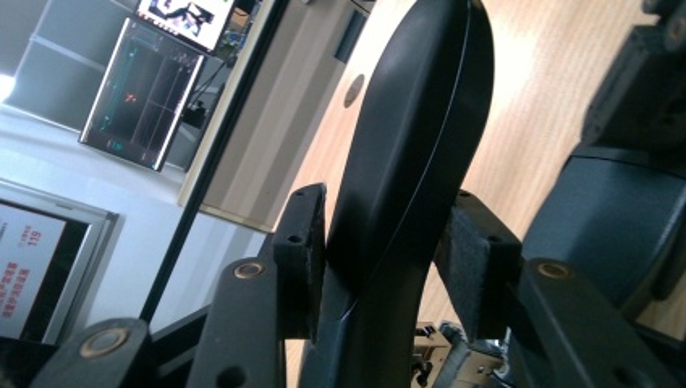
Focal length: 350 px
### Give the range difference of the monitor located at (152, 91) relative to the case located at (413, 146).
1.61 meters

### Give the range difference of pixel (136, 131) relative to pixel (507, 91).
1.47 meters

### Give the range difference of pixel (191, 80) relative to pixel (492, 317).
1.66 meters

